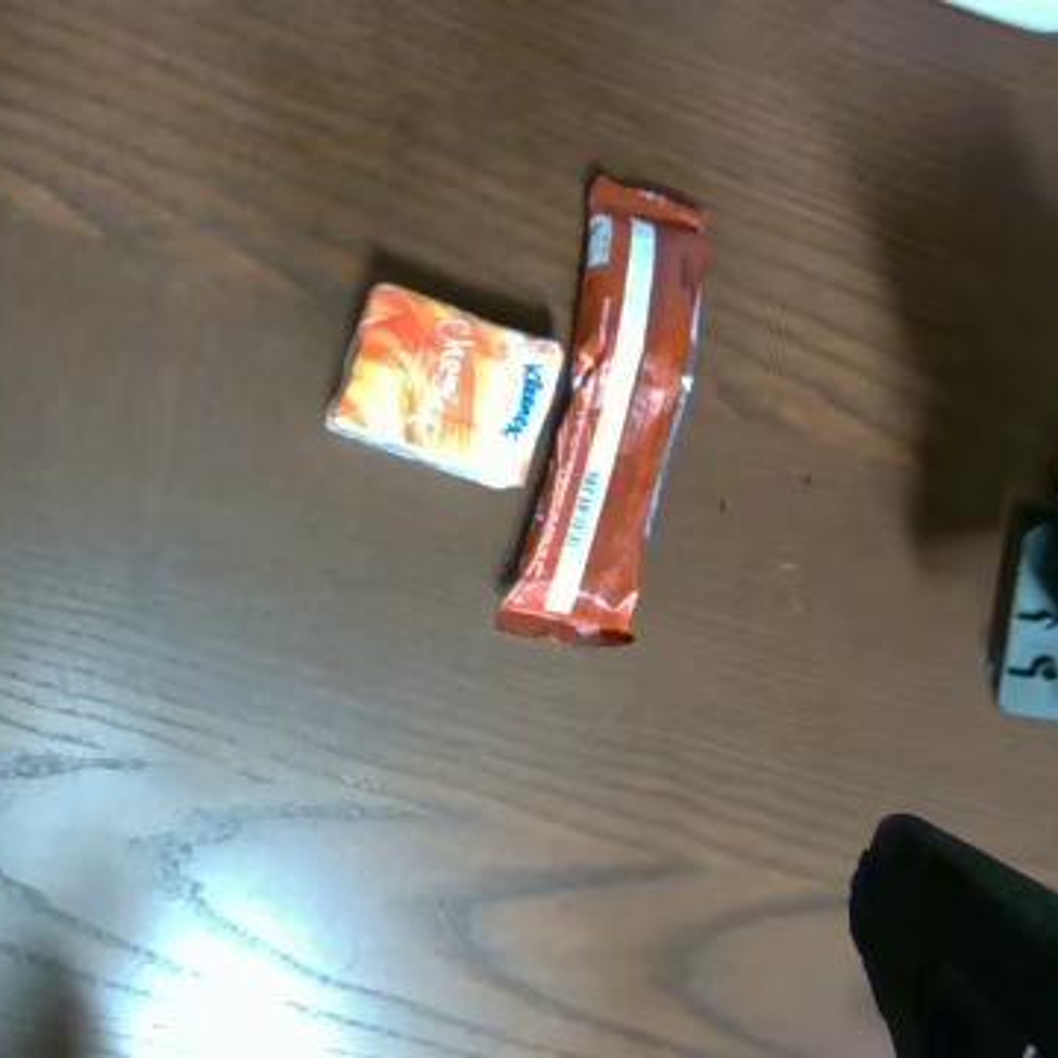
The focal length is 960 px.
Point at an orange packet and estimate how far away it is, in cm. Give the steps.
Pixel: (568, 603)
Endpoints: (564, 638), (660, 196)
Span in the image = sqrt((660 - 564)**2 + (638 - 196)**2) = 452 px
Real span ~ 17.1 cm
Depth = focal length * real span / span in the image = 960 * 17.1 / 452 = 36.3 cm
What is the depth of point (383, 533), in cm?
36.4
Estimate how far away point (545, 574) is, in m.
0.349
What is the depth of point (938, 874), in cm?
8.2
